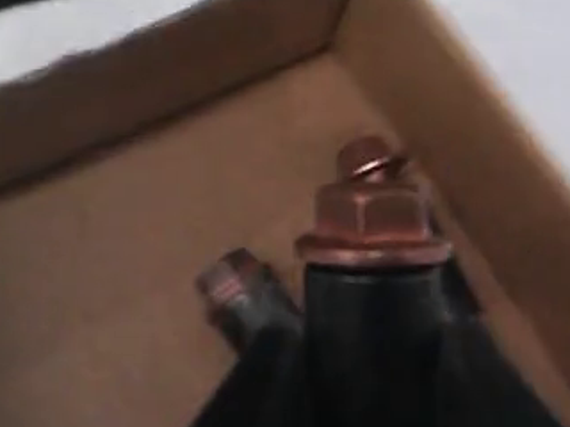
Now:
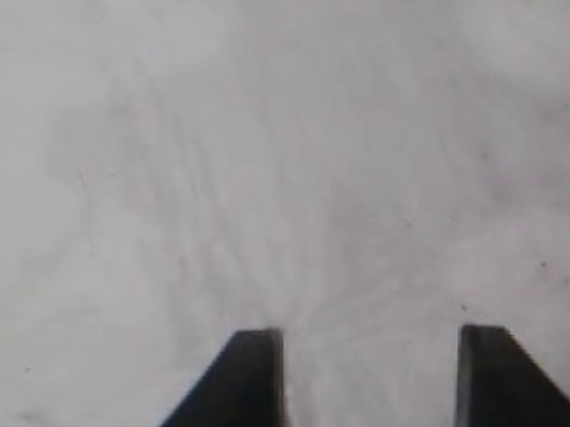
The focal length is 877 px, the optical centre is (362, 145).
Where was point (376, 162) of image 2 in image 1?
out of view
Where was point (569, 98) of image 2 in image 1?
out of view
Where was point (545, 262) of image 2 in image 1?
out of view
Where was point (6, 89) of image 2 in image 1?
out of view
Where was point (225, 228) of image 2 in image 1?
out of view
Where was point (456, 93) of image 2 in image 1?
out of view
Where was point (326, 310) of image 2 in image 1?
out of view
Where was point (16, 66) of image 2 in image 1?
out of view
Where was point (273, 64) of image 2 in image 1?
out of view
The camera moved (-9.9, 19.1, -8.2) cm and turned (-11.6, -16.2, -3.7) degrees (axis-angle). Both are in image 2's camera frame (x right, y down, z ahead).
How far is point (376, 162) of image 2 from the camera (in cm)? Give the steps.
In image 1: out of view, so can't triangulate
Estimated depth ≈ 26.9 cm
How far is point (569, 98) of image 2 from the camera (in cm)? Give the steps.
In image 1: out of view, so can't triangulate
Estimated depth ≈ 27.5 cm
